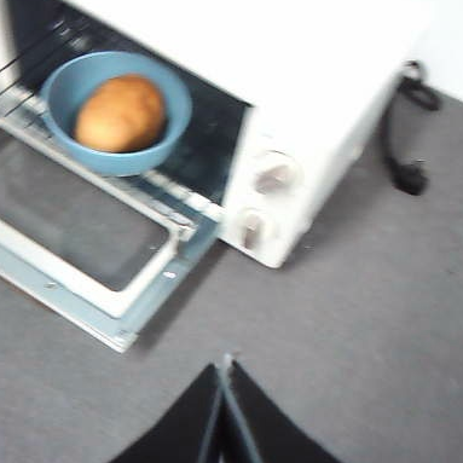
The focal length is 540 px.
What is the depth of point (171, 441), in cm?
9.0
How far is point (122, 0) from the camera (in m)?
0.416
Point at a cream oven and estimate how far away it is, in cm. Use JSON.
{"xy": [281, 73], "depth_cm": 40.5}
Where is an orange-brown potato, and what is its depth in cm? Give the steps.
Location: (122, 114)
Opposite edges: (75, 123), (165, 105)
Apparent size = √((165 - 75)² + (123 - 105)²) = 92 px
Real size ≈ 7.7 cm
Depth = focal length × real size / apparent size = 540 × 7.7 / 92 = 45.2 cm
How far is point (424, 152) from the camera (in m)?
0.691
